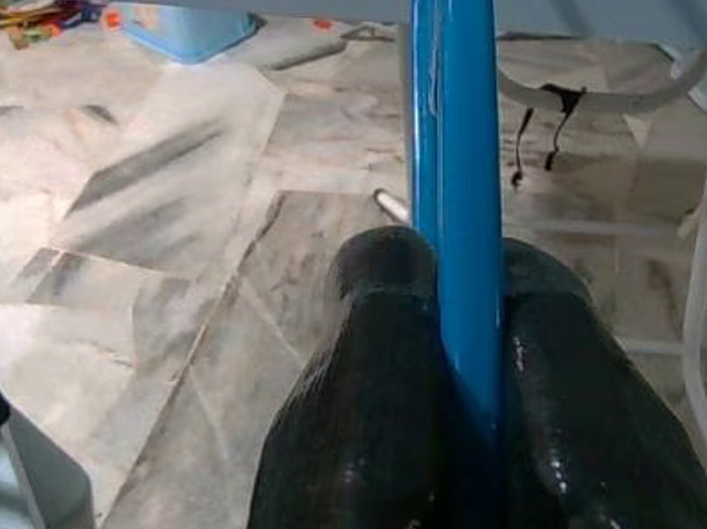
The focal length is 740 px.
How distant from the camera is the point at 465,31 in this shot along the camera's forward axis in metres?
0.08

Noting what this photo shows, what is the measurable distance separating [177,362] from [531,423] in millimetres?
1050

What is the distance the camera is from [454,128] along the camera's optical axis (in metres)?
0.08

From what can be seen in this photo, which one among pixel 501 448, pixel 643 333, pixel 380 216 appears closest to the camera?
pixel 501 448

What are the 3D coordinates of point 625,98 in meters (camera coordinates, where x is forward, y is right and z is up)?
(0.792, 0.306, 0.187)

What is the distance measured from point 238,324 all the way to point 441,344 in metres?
1.06

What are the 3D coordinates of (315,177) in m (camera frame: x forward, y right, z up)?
(1.358, -0.069, 0.163)

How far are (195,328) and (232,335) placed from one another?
0.06 metres

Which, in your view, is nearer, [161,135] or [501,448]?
[501,448]

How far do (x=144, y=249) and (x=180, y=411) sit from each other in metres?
0.34

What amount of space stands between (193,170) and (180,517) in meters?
0.69

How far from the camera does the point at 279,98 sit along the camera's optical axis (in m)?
1.56

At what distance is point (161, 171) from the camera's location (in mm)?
1394

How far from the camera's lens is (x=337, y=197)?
1.31 m

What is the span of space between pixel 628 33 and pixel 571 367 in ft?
0.94

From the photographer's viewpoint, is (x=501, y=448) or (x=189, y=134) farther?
(x=189, y=134)

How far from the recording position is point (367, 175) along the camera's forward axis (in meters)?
1.36

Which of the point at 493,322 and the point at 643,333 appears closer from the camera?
the point at 493,322

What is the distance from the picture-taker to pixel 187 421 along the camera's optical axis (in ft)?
3.28

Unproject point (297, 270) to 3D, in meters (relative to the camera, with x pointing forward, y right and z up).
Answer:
(1.185, -0.088, -0.009)

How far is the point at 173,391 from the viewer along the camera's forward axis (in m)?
1.03

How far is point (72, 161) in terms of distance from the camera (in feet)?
4.73

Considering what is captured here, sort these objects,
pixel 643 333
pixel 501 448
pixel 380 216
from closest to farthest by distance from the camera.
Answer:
pixel 501 448 → pixel 643 333 → pixel 380 216
